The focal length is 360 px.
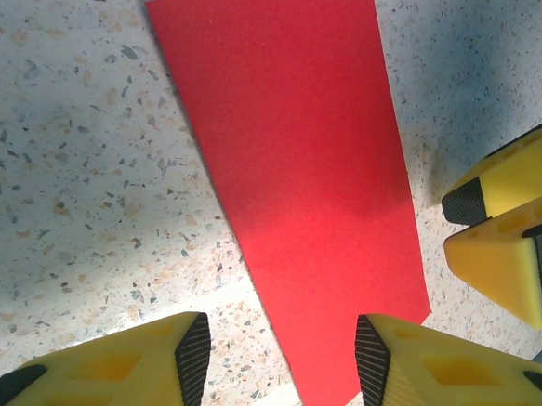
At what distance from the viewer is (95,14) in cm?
10.6

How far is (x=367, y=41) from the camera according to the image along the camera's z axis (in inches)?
6.33

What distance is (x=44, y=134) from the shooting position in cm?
10.4

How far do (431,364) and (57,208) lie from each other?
10.6 cm

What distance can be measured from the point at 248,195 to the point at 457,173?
0.139 metres

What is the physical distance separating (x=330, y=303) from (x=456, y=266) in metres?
0.057

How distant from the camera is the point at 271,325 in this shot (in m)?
0.155

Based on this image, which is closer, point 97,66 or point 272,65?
point 97,66

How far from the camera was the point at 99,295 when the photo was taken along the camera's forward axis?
0.118 m

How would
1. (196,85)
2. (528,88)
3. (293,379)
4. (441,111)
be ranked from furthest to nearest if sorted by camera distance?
1. (528,88)
2. (441,111)
3. (293,379)
4. (196,85)

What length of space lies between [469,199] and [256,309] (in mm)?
121

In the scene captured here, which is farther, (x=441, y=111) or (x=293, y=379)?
(x=441, y=111)

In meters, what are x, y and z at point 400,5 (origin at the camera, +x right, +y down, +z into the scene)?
(0.061, -0.094, 0.168)

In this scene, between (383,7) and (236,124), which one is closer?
(236,124)

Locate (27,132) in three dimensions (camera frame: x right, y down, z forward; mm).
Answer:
(-69, -20, 102)

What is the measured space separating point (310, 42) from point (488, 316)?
227 mm

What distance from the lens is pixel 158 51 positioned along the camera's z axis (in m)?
0.117

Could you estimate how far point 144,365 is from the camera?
0.210 ft

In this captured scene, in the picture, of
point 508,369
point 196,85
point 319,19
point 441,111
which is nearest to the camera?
point 508,369

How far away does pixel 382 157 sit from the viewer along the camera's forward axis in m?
0.170

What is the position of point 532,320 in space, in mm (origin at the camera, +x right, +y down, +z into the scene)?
(89, 40, 121)

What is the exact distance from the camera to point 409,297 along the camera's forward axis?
0.653 feet

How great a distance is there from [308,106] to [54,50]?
0.283ft
